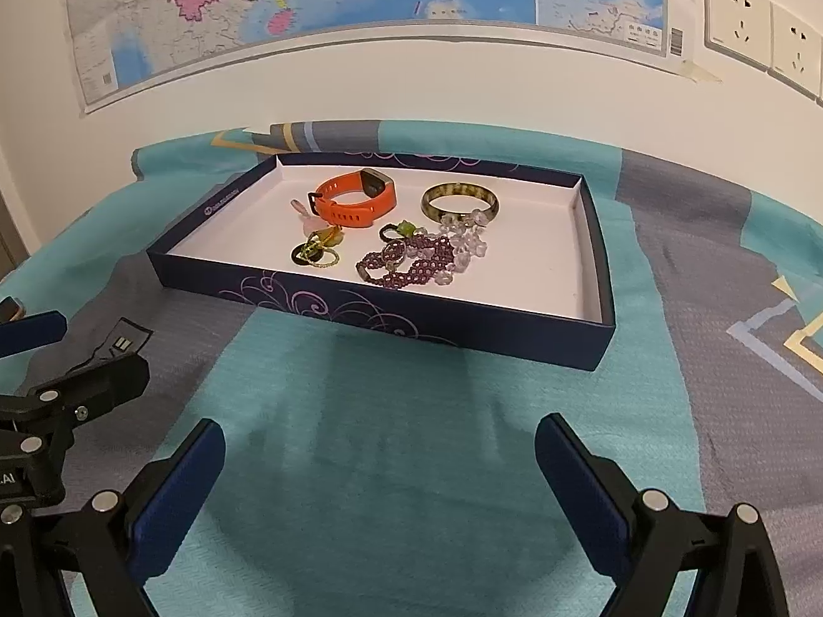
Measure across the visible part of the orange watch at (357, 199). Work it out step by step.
Physical size ~ 6.5 cm
Opposite edges: (314, 213), (394, 189)
Apparent size = sqrt((394 - 314)**2 + (213 - 189)**2) = 84 px
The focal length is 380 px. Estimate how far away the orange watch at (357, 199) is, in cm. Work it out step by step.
Distance = focal length * physical size / apparent size = 380 * 6.5 / 84 = 29.4 cm
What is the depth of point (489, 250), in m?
0.249
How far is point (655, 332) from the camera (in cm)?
18.1
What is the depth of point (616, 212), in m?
0.275
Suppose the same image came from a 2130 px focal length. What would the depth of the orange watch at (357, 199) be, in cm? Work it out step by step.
Distance = focal length * physical size / apparent size = 2130 * 6.5 / 84 = 164.8 cm
